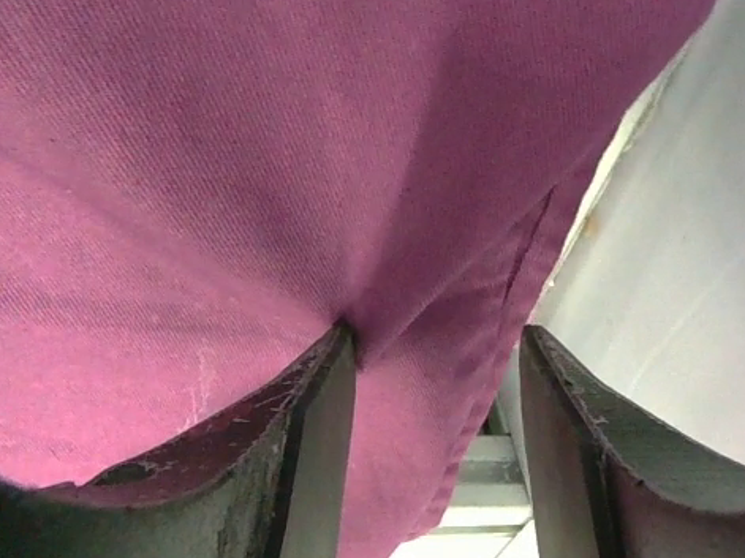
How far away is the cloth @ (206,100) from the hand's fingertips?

6.7 centimeters

